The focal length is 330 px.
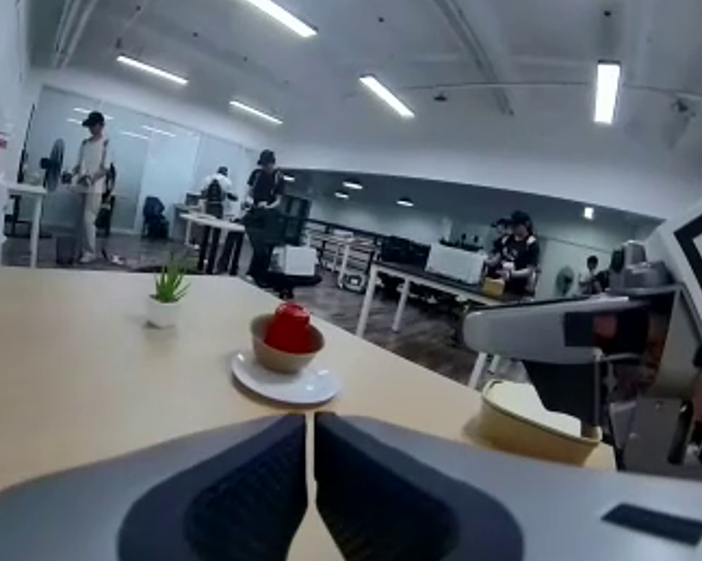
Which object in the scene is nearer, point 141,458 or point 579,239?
point 141,458

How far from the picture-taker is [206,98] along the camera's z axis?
493.3 centimetres

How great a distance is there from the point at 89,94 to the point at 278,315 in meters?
5.785

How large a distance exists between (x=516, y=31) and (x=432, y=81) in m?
1.794

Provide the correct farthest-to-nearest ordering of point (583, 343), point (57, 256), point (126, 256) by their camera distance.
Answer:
point (126, 256) → point (57, 256) → point (583, 343)

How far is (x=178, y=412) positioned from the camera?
307 millimetres

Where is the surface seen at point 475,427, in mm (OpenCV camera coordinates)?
(180, 211, 446)

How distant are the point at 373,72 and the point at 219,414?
547.0 centimetres

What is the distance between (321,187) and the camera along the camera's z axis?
19.765ft

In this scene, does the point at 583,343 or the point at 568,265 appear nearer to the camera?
the point at 583,343

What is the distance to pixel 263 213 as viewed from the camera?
3.210 meters

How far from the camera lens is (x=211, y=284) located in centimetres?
82.2

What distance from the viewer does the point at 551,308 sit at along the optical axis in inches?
6.65

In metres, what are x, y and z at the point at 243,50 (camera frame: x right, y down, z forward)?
(-1.670, -3.761, 4.415)

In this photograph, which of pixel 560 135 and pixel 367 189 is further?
pixel 367 189

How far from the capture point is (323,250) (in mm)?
6042

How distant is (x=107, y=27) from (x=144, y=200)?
2.989 meters

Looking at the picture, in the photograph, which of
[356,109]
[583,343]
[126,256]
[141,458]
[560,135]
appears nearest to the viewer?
[141,458]

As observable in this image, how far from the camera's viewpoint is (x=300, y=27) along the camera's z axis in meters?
2.606

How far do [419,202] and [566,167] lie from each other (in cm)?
238.6

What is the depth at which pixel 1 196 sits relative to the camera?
4.523 ft

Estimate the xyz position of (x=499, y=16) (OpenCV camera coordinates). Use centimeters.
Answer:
(160.0, -262.9, 264.4)

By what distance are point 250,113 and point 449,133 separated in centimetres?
358.6
